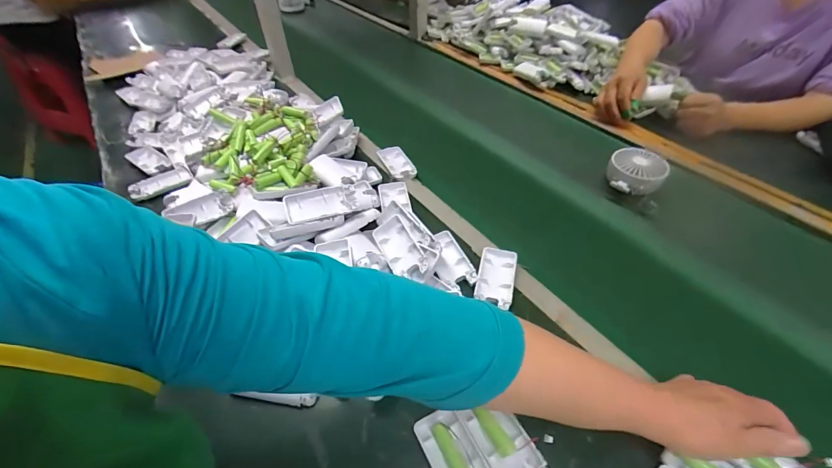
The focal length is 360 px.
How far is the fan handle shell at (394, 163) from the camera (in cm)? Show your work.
Opposite edges: (387, 147), (408, 179)
Real size ≈ 7.0 cm
Size in the image = sqrt((408 - 387)^2 + (179 - 147)^2) = 38 px
Distance = focal length * real size / size in the image = 360 * 7.0 / 38 = 66.3 cm
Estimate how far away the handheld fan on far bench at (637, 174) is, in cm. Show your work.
Opposite edges: (606, 171), (670, 171)
Real size ≈ 10.7 cm
Size in the image = 670 - 606 = 64 px
Distance = focal length * real size / size in the image = 360 * 10.7 / 64 = 60.2 cm
